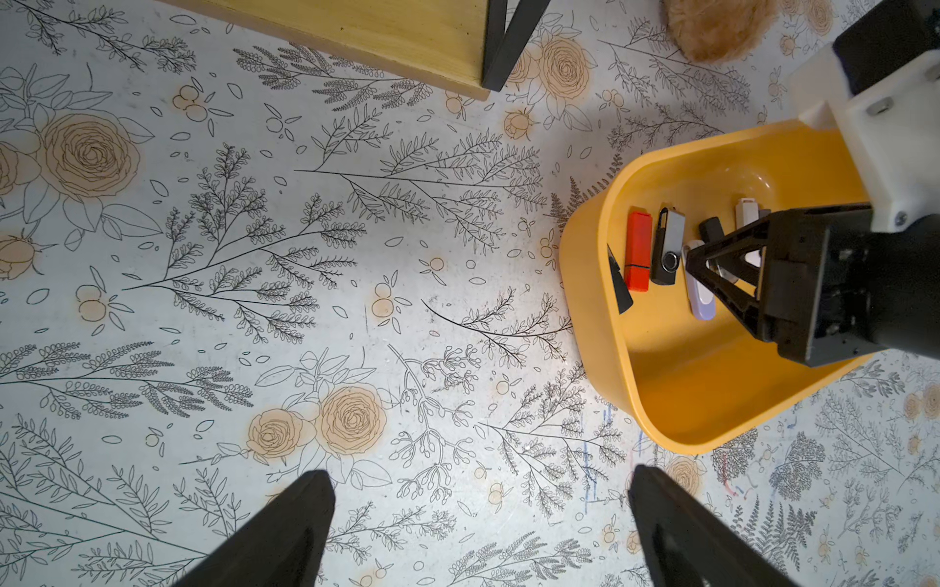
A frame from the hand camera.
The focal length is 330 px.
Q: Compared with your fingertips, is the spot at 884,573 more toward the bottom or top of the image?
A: bottom
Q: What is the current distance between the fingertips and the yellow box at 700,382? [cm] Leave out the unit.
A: 22.8
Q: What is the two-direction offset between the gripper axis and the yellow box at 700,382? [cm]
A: right: 16.9 and down: 7.9
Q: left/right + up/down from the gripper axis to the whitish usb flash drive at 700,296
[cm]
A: right: 17.7 and down: 3.0
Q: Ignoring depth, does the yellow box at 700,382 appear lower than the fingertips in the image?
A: no
